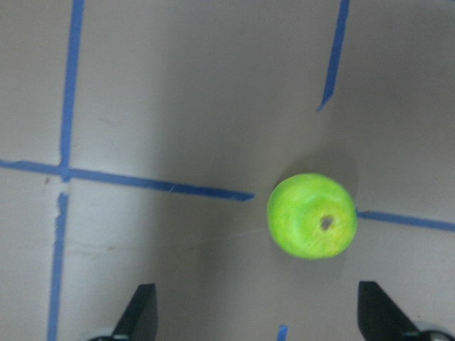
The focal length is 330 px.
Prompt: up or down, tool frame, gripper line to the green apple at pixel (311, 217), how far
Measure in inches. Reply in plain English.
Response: It's 0.3 in up.

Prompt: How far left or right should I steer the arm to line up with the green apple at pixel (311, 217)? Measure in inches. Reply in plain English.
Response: From here, 2.2 in to the right.

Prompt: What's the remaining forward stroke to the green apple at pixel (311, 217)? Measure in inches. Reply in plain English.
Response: Something like 4.6 in.

